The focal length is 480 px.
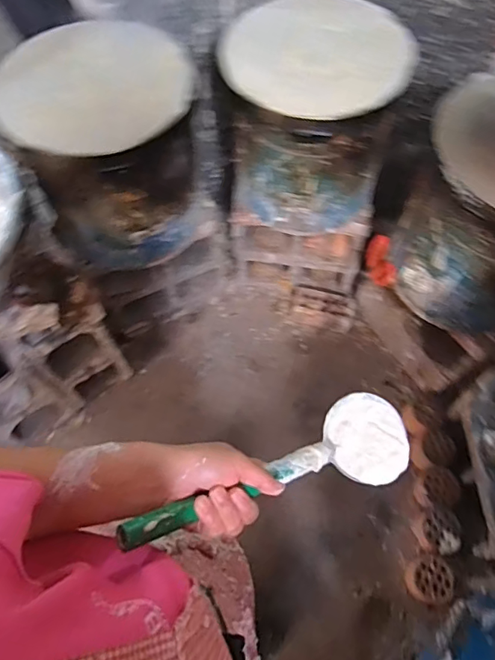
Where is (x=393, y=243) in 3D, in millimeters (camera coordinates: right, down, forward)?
(321, -193, 1041)

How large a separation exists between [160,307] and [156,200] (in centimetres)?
54.3

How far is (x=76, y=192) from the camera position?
841mm

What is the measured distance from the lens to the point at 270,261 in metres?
1.309

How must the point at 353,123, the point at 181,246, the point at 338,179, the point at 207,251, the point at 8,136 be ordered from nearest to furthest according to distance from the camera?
the point at 8,136 → the point at 353,123 → the point at 338,179 → the point at 181,246 → the point at 207,251

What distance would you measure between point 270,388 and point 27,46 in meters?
0.972

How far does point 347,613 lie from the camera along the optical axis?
1.085m

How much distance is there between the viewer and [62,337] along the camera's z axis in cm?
99.5

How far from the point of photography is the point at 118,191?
0.859 meters

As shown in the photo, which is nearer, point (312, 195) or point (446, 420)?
point (312, 195)

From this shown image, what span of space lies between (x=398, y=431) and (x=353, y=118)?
0.562 meters

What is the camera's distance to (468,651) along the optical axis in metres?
0.667

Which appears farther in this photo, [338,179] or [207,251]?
[207,251]

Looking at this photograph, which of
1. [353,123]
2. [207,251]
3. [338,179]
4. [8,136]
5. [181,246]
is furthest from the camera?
[207,251]

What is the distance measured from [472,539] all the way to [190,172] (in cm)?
98.8

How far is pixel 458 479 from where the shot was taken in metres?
1.137

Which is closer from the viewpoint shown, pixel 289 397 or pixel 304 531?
pixel 304 531

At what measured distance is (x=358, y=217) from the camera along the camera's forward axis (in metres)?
1.107

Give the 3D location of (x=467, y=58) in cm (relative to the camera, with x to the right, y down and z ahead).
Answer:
(53.1, -65.7, 109.6)

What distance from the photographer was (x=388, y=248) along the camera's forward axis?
105.6 cm

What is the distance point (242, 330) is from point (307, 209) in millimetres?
478

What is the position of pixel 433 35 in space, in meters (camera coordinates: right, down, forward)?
(0.437, -0.692, 1.065)

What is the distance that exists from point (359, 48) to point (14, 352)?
863 millimetres
